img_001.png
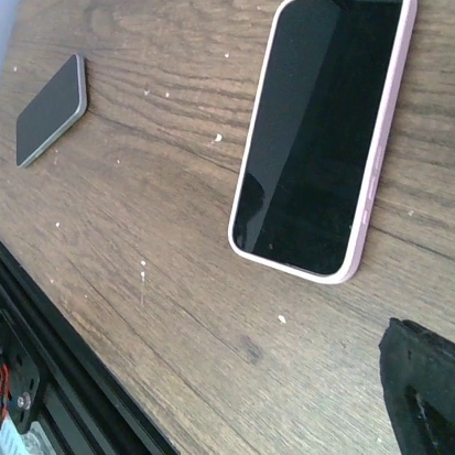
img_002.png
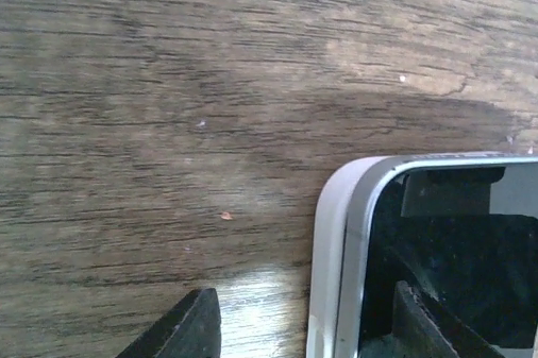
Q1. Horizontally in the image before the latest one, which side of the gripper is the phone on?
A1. right

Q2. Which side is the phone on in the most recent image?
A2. right

